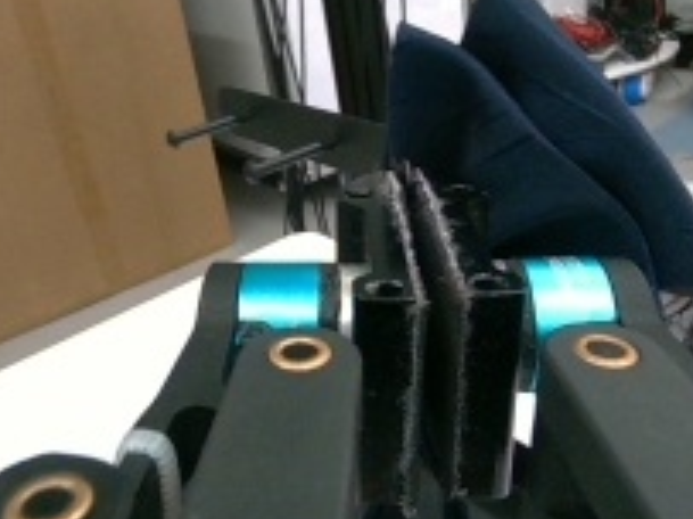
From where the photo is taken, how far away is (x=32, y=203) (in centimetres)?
177.6

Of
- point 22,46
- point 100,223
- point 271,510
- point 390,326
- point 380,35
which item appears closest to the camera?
point 271,510

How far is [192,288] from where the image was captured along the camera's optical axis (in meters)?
0.60

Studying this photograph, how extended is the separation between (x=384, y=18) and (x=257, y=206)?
3.718 ft

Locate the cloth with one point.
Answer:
(534, 148)

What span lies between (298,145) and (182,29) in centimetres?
168.3

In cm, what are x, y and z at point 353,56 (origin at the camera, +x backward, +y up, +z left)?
(-130.4, 36.4, -1.2)

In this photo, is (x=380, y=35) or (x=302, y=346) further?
(x=380, y=35)

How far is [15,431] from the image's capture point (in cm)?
46.4

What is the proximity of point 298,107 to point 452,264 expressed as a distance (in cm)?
24.6

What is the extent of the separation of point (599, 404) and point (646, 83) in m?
3.04

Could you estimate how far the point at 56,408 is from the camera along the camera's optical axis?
481 millimetres

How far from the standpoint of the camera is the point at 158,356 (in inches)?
20.28

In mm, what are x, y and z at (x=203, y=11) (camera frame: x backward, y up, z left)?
(-2249, 771, 447)

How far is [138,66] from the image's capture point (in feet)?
5.96

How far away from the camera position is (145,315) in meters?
0.57

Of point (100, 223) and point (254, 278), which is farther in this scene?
point (100, 223)

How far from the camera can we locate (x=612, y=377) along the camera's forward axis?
0.220 ft
